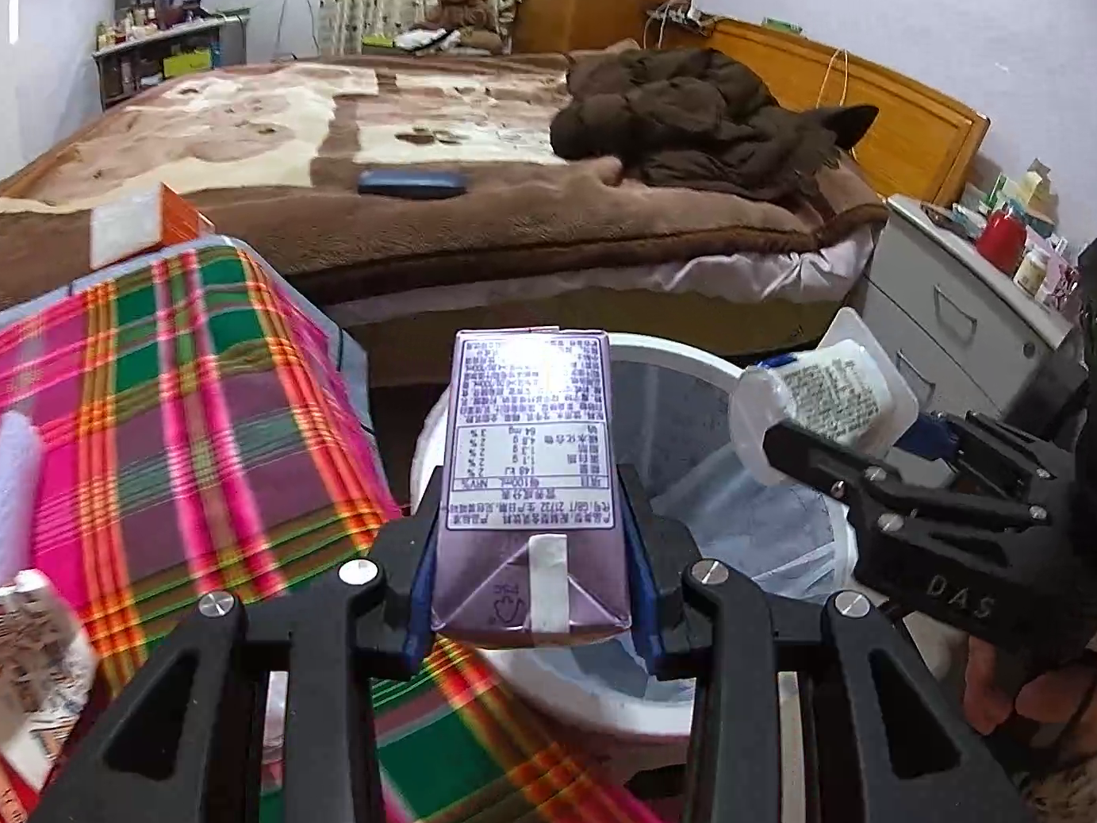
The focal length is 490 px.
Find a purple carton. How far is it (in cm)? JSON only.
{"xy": [531, 547], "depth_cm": 8.9}
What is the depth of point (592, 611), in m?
0.08
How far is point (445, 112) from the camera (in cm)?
96.8
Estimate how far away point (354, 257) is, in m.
0.49
